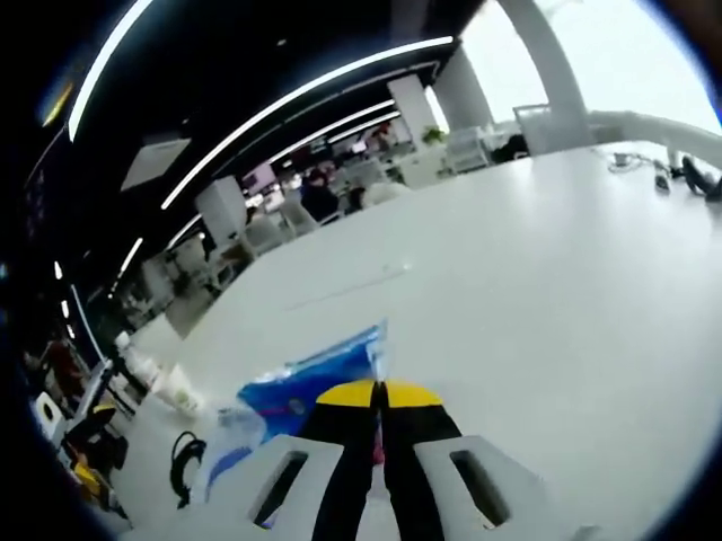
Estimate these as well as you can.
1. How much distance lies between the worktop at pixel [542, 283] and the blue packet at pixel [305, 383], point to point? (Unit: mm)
269 mm
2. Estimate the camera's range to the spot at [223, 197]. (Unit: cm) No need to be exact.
474 cm
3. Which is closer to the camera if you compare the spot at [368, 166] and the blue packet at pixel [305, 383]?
the blue packet at pixel [305, 383]
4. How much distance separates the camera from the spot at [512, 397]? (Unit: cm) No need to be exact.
15 cm
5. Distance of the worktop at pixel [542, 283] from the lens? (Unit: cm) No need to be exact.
23 cm
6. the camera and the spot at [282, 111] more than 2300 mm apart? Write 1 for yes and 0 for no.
1
